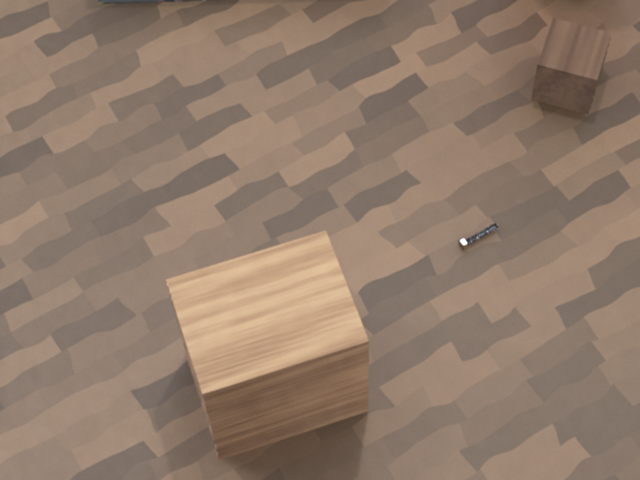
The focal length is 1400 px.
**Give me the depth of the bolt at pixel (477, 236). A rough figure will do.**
610 mm.

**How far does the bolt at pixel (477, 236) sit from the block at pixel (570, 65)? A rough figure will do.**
88 mm.

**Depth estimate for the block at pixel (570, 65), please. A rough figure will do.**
624 mm.

